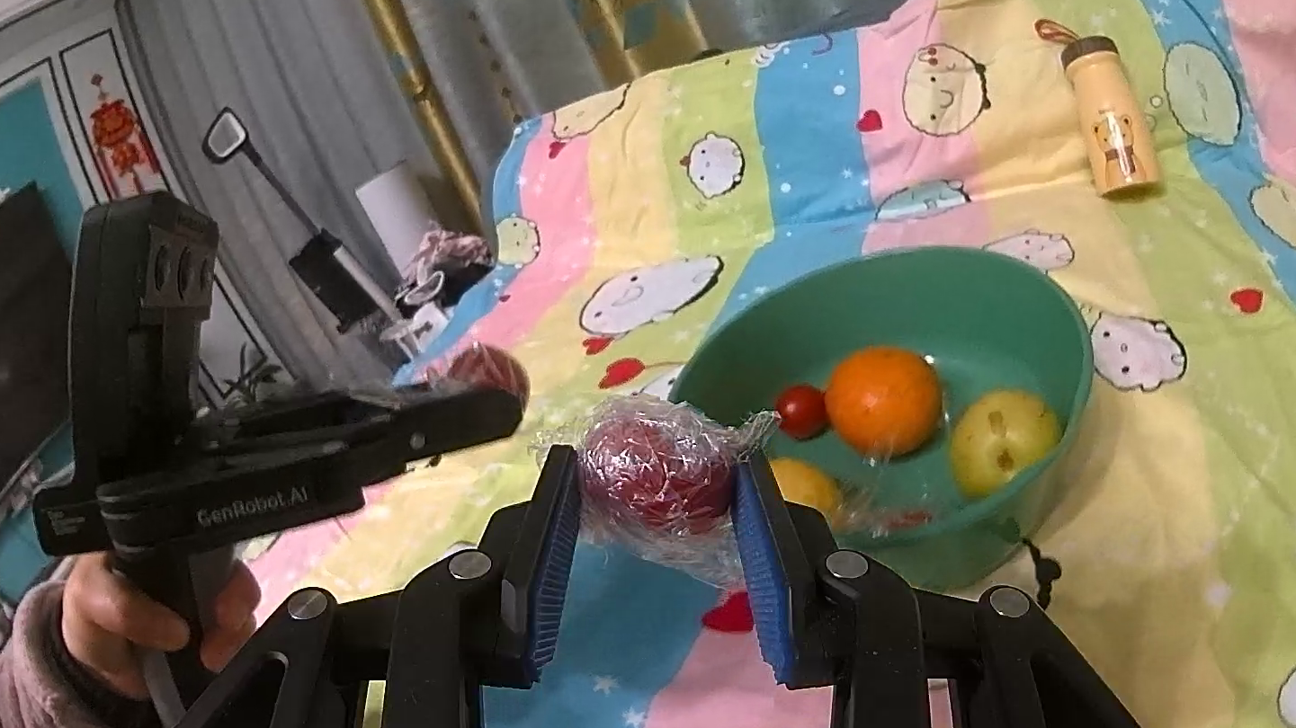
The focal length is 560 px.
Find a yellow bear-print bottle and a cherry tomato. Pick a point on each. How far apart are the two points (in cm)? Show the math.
Yellow bear-print bottle: at (1121, 163), depth ≈ 32.5 cm
Cherry tomato: at (801, 402), depth ≈ 31.2 cm
Difference in the image plane ≈ 34.9 cm
Depth difference = 32.5 - 31.2 = 1.3 cm
Distance = √(difference in the image plane² + depth difference²) = √(34.9² + 1.3²) = 34.9 cm
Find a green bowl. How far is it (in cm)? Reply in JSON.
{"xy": [986, 316], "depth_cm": 26.6}
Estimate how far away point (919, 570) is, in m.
0.168
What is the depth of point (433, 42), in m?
1.060
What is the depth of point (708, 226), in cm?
65.9
